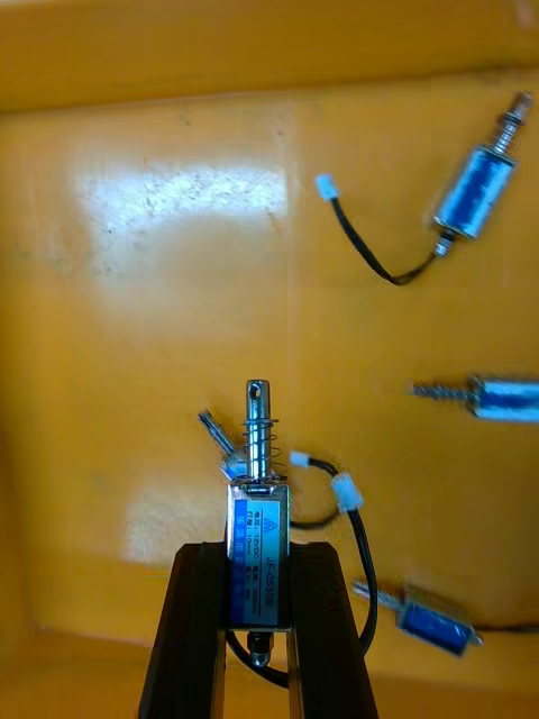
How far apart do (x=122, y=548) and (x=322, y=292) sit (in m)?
0.165

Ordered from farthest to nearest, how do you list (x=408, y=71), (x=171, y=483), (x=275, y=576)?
(x=171, y=483) > (x=408, y=71) > (x=275, y=576)

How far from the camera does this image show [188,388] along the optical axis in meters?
0.203

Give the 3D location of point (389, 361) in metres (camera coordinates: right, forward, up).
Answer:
(0.055, 0.186, -0.005)

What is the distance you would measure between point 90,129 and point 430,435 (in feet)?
0.643

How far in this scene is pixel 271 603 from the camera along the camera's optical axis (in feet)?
0.305

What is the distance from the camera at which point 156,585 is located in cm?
22.7

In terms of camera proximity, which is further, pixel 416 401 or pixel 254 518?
pixel 416 401

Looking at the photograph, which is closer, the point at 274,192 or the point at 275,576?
the point at 275,576

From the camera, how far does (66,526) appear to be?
0.754 feet

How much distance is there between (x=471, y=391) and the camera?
173 mm

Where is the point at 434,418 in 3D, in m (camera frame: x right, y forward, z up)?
(0.074, 0.187, -0.030)

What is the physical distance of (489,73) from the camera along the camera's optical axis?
0.522 feet

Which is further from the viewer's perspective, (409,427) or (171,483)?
(171,483)

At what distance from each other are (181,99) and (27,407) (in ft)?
0.529

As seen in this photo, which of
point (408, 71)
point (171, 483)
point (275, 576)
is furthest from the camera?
point (171, 483)

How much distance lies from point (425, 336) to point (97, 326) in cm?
14.6

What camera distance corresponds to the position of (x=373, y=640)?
21.3 centimetres

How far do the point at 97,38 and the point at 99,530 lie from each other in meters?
0.214

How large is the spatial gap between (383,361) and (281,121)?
106mm

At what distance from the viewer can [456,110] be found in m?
0.163

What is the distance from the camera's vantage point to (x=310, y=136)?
17.4 centimetres

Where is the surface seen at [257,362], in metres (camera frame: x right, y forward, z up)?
(0.000, 0.195, -0.006)
